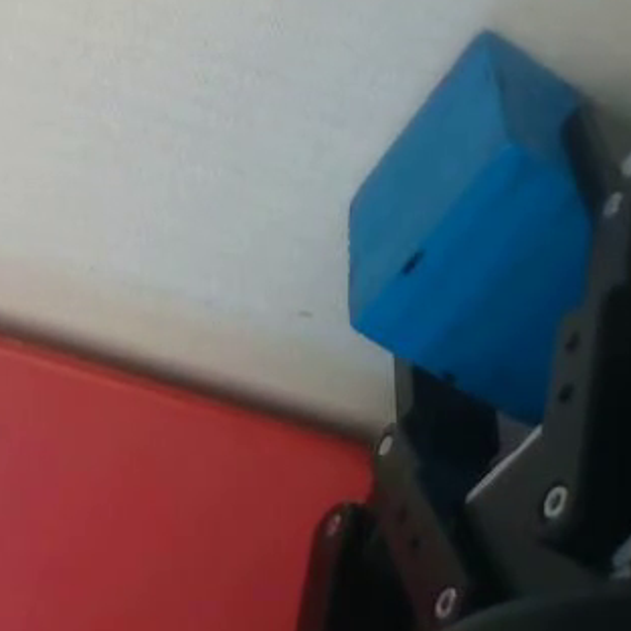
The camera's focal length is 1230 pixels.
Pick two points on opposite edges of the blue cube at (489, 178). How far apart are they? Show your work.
Physical size: about 6.6 cm
Endpoints: (426, 369), (530, 58)
Size in the image = sqrt((530 - 426)^2 + (369 - 58)^2) = 328 px
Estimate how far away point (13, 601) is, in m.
0.35
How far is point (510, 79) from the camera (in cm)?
23.2
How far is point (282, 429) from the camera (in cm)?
31.4
